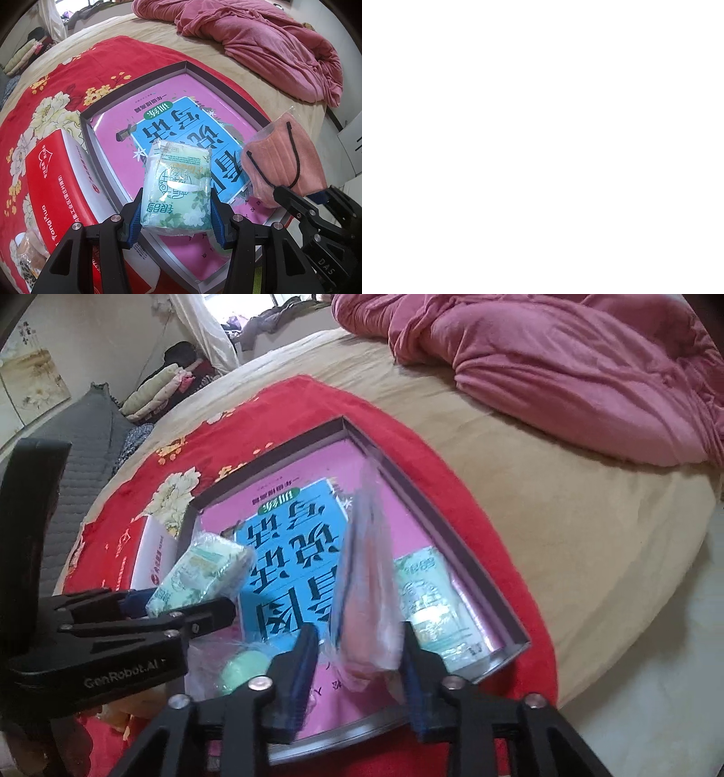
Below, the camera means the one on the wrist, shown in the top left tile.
what depth is the green tissue pack @ x=177, y=188 at
Answer in a sentence.

The distance between the lens and the green tissue pack @ x=177, y=188 is 101 mm.

What's the distance to pixel x=120, y=220 from the camera position? Tell me briefly.

The photo places pixel x=120, y=220 at a depth of 75 mm.

Camera-wise, pixel x=79, y=149 or pixel x=297, y=177, which is closer? Answer in a sentence.

When pixel x=79, y=149 and pixel x=297, y=177 are compared by distance to the camera, the closer is pixel x=297, y=177.

Please tell me the depth of pixel x=233, y=196 as seen from the camera. Tell me briefly.

The camera's distance to pixel x=233, y=196 comes out to 160 mm.

Find the difference in distance from the camera, pixel x=221, y=180 versus pixel x=259, y=170. Answer in a sentence.

The depth of pixel x=221, y=180 exceeds that of pixel x=259, y=170 by 31 mm.

I want to know how far pixel x=130, y=237 is from the camera. Tell me briefly.

Along the camera's viewing axis, pixel x=130, y=237 is 67 mm out.

